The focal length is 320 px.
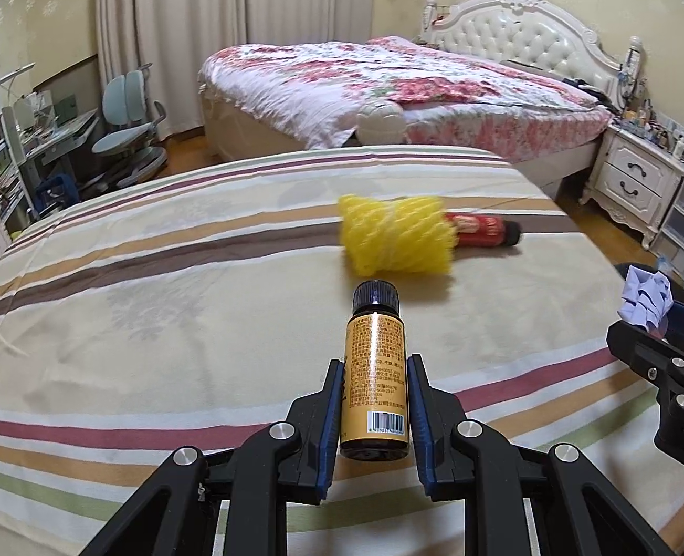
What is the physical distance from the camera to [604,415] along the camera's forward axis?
0.396ft

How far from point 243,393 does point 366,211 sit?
11.8cm

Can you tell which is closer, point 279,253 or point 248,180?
point 279,253

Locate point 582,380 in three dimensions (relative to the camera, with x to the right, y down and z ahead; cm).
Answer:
(13.6, 5.8, 13.9)

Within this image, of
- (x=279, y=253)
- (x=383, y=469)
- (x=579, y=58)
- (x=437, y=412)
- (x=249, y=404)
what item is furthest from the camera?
(x=579, y=58)

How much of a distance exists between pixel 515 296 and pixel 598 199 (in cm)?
185.3

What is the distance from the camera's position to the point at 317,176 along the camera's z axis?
1.021 feet

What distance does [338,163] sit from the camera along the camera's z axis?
0.332 m

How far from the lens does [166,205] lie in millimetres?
291

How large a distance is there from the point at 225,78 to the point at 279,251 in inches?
50.34

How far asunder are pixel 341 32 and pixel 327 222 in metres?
3.079

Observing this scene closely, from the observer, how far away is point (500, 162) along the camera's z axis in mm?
358

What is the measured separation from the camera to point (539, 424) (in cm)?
12.5

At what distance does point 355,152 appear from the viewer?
357 mm

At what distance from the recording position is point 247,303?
19.1cm

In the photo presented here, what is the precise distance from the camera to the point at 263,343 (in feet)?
0.558

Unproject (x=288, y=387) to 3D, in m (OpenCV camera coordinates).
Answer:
(-0.027, 0.053, 0.150)

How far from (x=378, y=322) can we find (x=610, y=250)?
1.702 meters

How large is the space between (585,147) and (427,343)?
65.36 inches

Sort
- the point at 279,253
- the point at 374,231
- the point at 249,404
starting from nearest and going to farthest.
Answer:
the point at 249,404, the point at 374,231, the point at 279,253

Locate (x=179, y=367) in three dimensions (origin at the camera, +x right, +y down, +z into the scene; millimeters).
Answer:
(-91, 48, 158)

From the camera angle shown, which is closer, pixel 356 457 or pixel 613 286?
pixel 356 457

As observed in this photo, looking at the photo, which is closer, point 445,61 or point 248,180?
point 248,180
